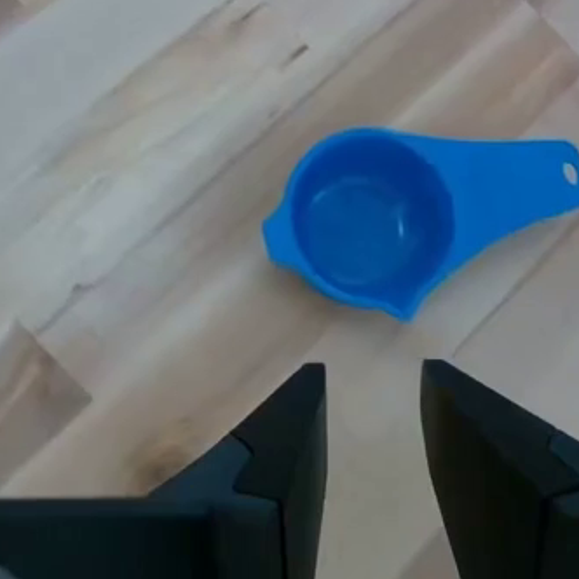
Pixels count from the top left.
Where's the small blue measuring cup at (403, 201) relative to you, gripper frame, all three ways?
=> Roughly 2.3 cm right, 1.0 cm up and 13.0 cm forward.
